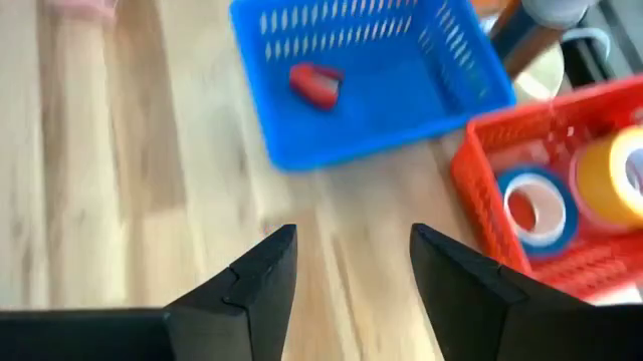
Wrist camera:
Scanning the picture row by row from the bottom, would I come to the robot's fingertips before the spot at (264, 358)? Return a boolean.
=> false
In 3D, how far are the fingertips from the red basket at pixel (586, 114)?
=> 21.9 centimetres
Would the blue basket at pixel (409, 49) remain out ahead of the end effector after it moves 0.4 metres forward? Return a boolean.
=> false
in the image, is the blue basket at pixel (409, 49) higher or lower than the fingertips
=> higher
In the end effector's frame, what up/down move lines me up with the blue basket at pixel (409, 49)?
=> 6.3 centimetres up
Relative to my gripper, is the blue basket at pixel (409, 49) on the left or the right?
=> right
